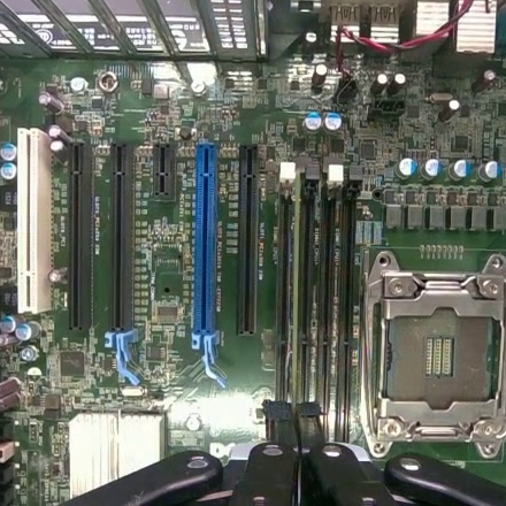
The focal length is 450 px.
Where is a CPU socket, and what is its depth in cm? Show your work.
Position in the image: (442, 381)
Edges: (441, 440), (443, 273)
Span in the image = √((443 − 441)² + (440 − 273)²) = 167 px
True span ≈ 8.4 cm
Depth = focal length × true span / span in the image = 450 × 8.4 / 167 = 22.6 cm
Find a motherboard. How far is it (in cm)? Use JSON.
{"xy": [214, 245], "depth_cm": 22.5}
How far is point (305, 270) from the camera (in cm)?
22.6
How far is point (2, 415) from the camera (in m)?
0.230
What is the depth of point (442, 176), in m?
0.225
